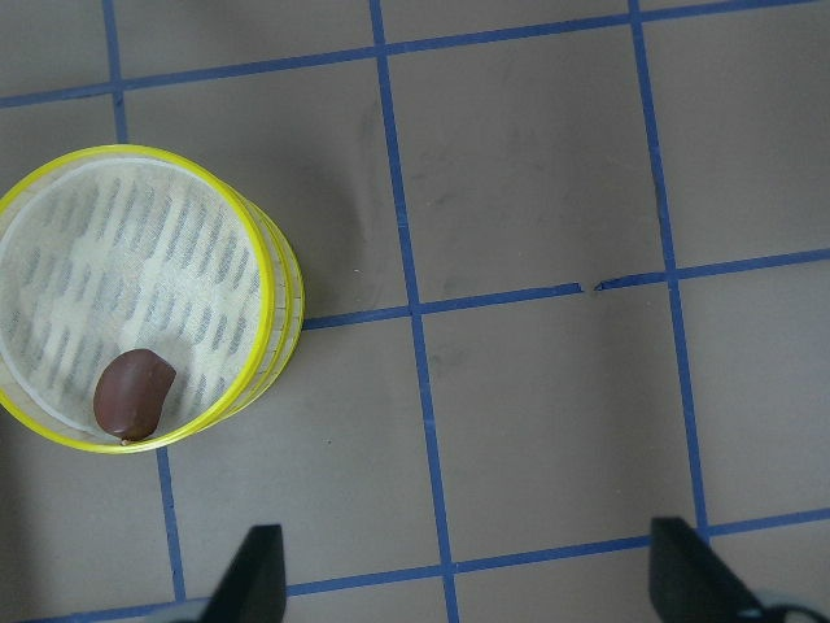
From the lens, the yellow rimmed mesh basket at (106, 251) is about 45.5cm away.
